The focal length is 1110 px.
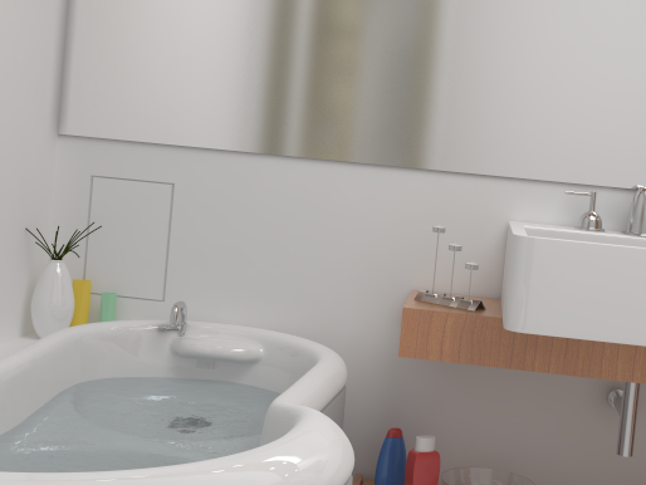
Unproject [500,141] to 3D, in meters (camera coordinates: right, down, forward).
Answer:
(0.48, -0.27, 2.99)

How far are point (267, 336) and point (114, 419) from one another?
1.90 feet

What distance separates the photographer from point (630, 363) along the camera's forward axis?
2.65 metres

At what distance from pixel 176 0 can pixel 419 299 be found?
1.07 meters

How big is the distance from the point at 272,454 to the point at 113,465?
0.70 meters

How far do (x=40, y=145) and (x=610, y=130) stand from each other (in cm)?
154

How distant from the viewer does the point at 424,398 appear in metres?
3.09

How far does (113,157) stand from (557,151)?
1233 mm

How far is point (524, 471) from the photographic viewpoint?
3.06 meters

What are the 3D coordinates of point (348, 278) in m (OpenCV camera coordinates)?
(0.07, 0.10, 3.09)

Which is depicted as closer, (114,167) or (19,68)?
(19,68)

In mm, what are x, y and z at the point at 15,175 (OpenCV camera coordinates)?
(-791, -175, 2923)

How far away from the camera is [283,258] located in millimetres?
3113

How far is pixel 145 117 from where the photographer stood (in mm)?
3130

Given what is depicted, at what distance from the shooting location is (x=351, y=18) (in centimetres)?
303

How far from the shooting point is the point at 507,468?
307cm

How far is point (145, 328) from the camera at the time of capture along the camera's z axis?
300 cm

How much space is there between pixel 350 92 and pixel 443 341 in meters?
0.76

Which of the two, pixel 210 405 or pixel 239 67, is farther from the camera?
pixel 239 67

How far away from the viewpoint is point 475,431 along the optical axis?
121 inches

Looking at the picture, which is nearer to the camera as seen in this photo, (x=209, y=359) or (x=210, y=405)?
(x=210, y=405)
